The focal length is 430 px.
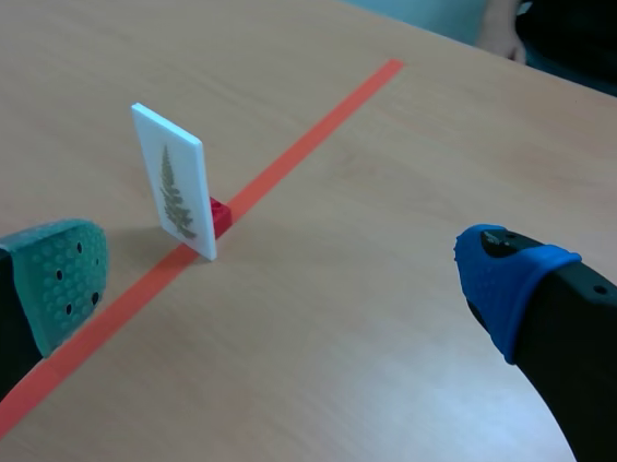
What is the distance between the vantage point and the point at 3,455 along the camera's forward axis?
0.822 ft

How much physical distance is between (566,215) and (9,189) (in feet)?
1.626

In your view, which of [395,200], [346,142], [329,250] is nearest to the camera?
[329,250]

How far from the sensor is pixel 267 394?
10.84 inches

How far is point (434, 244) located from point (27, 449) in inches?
12.20

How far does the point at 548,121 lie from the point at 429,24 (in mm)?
686

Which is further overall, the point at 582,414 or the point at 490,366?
the point at 490,366

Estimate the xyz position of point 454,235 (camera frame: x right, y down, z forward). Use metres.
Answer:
(0.124, 0.004, 0.359)

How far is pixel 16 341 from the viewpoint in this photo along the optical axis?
3.34 inches

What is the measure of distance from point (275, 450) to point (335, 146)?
27.7 centimetres

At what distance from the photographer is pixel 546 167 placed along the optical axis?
1.359 feet

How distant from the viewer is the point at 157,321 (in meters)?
0.304

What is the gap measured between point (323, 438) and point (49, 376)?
0.593 feet

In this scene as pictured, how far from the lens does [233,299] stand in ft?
1.038

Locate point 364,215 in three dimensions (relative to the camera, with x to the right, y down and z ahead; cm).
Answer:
(4.8, -1.3, 36.9)

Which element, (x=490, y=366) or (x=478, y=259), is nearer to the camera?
(x=478, y=259)

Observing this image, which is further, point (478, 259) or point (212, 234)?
point (212, 234)

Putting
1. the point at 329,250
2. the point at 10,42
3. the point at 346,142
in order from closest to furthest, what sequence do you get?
1. the point at 329,250
2. the point at 346,142
3. the point at 10,42

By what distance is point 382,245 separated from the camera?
0.351 metres

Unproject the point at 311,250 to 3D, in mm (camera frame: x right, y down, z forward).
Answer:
(3, 16, 345)

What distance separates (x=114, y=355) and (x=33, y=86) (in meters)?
0.348

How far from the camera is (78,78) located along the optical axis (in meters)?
0.484

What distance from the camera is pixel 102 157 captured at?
0.405m
